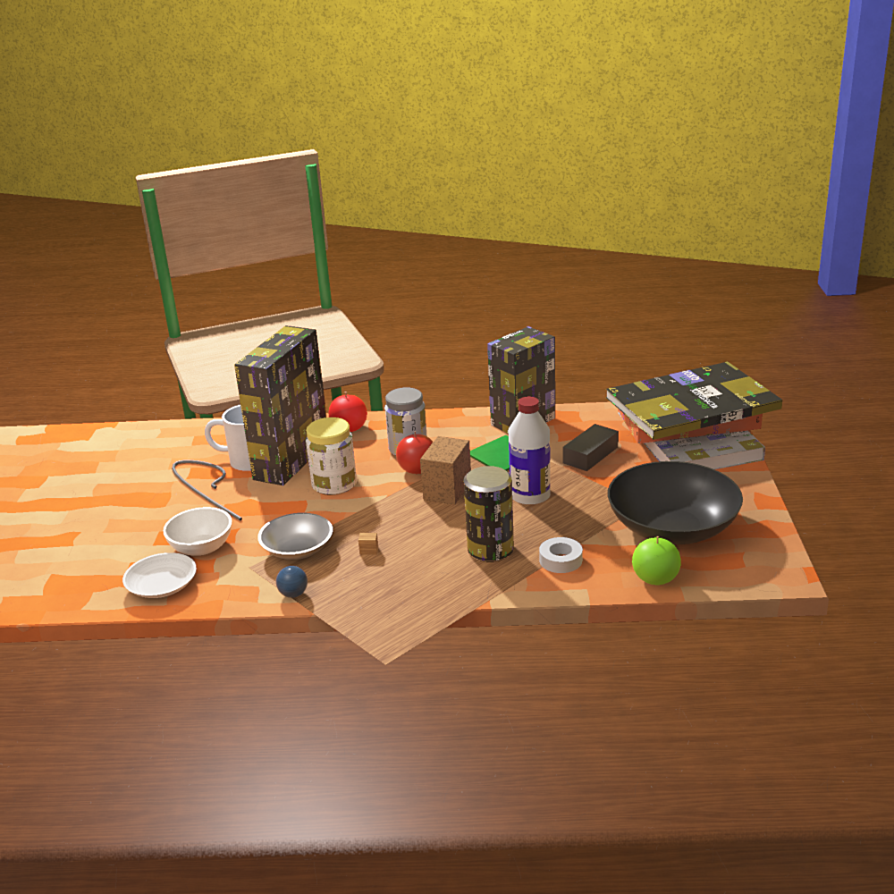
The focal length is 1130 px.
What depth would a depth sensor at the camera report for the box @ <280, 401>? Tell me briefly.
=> Approximately 1.74 meters.
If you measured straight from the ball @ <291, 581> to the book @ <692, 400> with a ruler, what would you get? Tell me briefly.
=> About 0.72 meters.
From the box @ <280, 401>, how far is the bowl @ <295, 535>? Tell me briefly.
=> Close to 0.22 meters.
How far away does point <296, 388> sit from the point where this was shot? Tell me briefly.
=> Maybe 1.78 meters.
